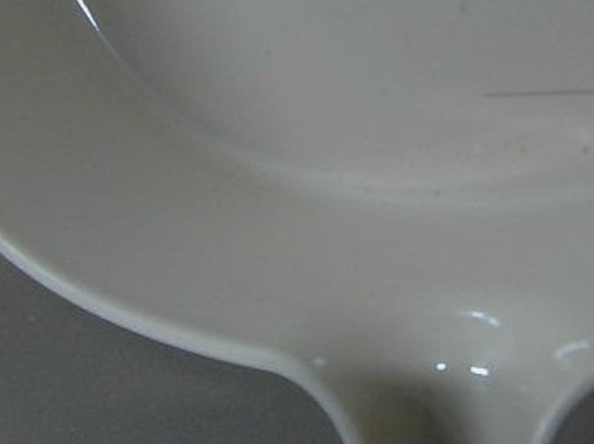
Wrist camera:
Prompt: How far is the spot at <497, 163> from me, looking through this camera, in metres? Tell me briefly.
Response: 0.161 m, roughly.

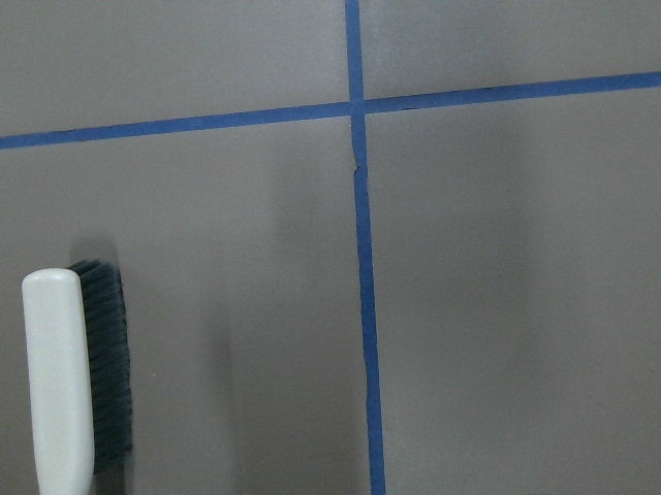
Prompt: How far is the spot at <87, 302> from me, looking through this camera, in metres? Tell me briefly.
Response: 0.352 m, roughly.

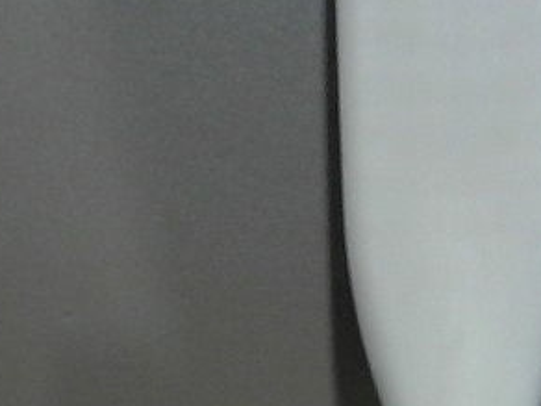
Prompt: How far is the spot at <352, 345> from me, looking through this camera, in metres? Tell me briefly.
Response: 0.199 m, roughly.

